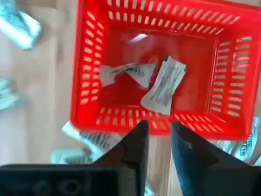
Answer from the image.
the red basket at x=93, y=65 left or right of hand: left
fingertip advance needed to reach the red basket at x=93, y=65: 5.9 centimeters
